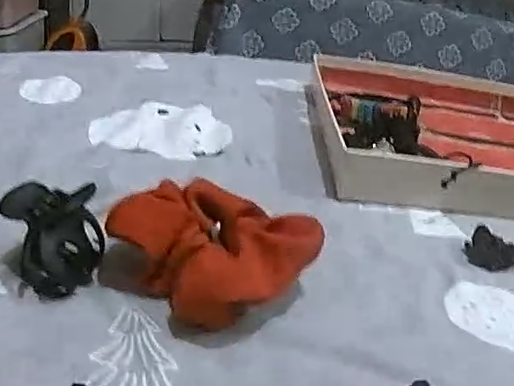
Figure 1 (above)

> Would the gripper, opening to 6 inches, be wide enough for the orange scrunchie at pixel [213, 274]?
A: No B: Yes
B
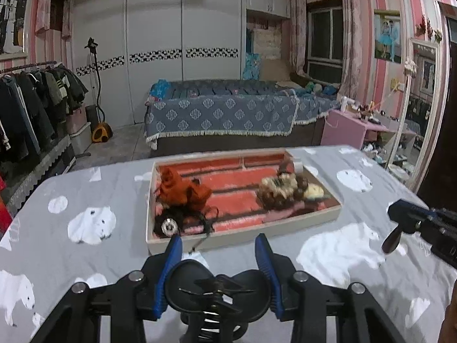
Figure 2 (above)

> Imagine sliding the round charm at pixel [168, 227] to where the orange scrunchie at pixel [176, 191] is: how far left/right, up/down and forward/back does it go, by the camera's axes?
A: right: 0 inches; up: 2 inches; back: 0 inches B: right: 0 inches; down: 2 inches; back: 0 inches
A
